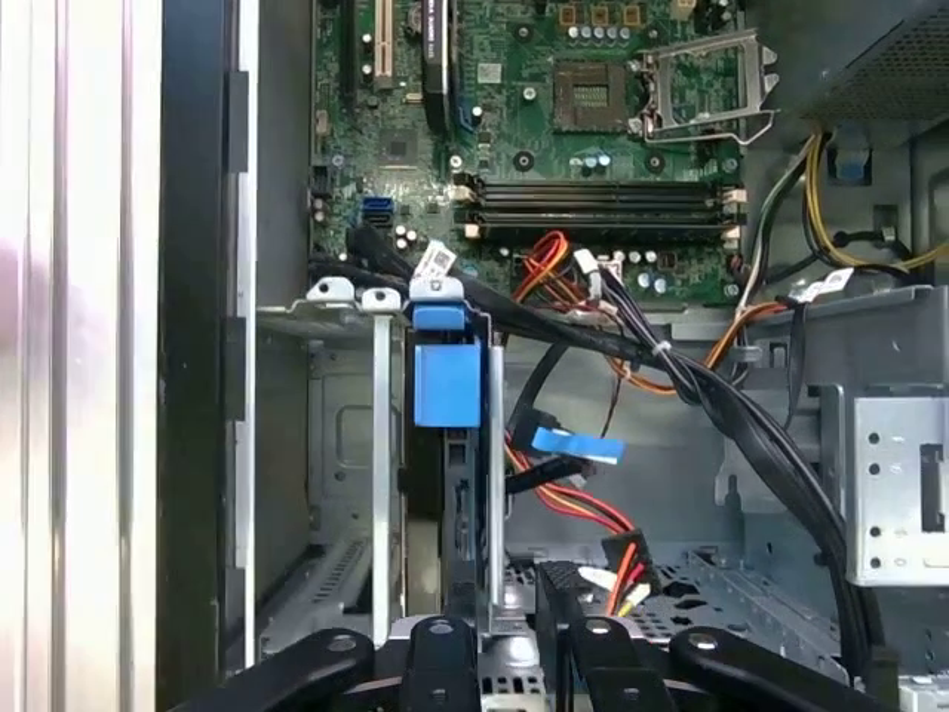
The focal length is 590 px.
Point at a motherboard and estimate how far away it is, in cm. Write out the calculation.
Position in the image: (479, 122)
Opposite edges: (312, 153), (740, 153)
Span in pixels = 740 - 312 = 428 px
Real span ≈ 24.3 cm
Depth = focal length * real span / span in pixels = 590 * 24.3 / 428 = 33.5 cm
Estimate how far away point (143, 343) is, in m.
0.347
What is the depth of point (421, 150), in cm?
33.2
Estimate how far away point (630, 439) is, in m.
0.348
